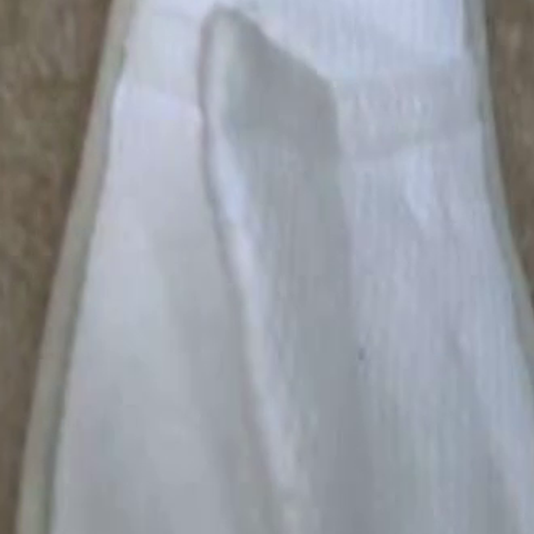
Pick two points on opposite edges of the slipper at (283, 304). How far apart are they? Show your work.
Real size ≈ 10.0 cm
Endpoints: (55, 304), (529, 304)
Apparent size = 529 - 55 = 474 px
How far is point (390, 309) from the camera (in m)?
0.146
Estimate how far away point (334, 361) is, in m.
0.139
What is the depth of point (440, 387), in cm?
14.5
